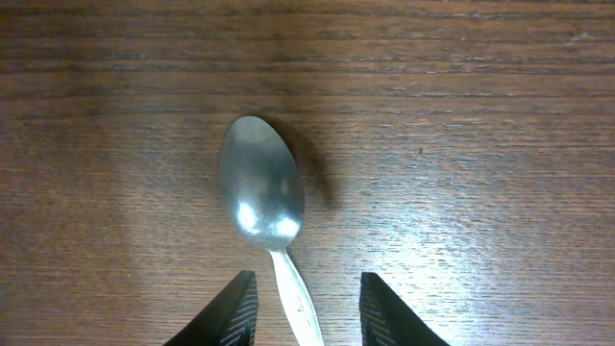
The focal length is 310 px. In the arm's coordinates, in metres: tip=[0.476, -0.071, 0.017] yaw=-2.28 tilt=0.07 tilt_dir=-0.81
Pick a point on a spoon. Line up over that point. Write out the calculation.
Spoon: pixel (259, 172)
Spot straight below the gripper: (304, 242)
Offset right in the image ≈ -0.014 m
Offset up in the image ≈ 0.030 m
Image right, in the arm's axes = (cos(yaw), sin(yaw)) = (cos(-2.28), sin(-2.28)) = (-0.651, -0.759)
Image up, in the arm's axes = (-sin(yaw), cos(yaw)) = (0.759, -0.651)
Move = offset right × image right + offset up × image up = -0.014 × (-0.651, -0.759) + 0.030 × (0.759, -0.651) = (0.032, -0.009) m
New position = tip + move = (0.476, -0.071) + (0.032, -0.009) = (0.508, -0.080) m
Distance to move = √(0.032² + (-0.009)²) = 0.033 m
Lined up already (within 0.02 m)? 0.033 ≥ 0.02, so no
